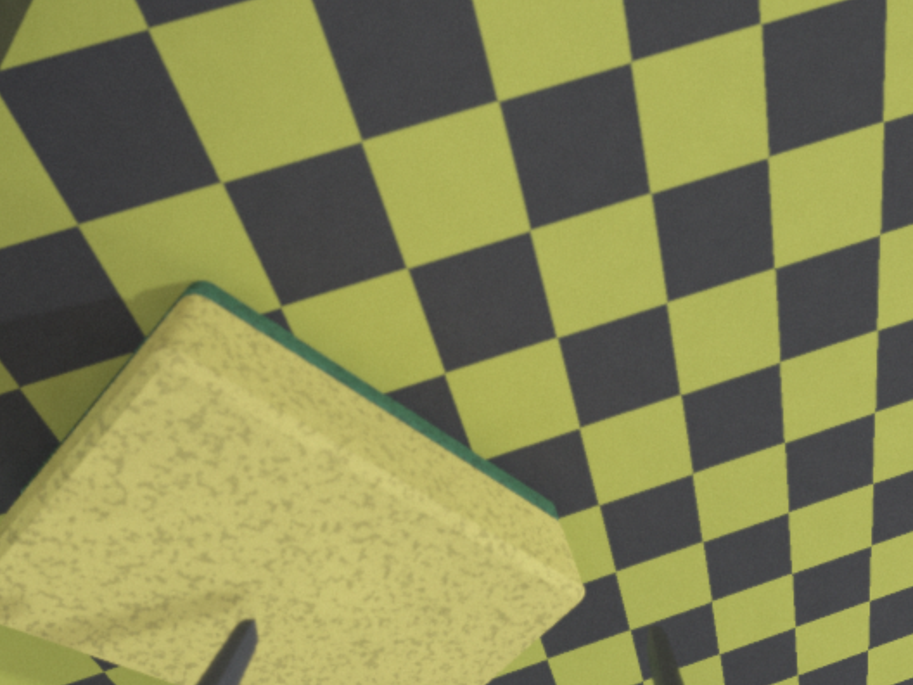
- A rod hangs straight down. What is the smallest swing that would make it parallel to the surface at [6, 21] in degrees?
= 0
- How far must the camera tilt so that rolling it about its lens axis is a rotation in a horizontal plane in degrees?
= 29
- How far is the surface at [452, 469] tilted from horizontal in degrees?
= 90
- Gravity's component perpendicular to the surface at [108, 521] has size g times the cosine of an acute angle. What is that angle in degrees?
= 0
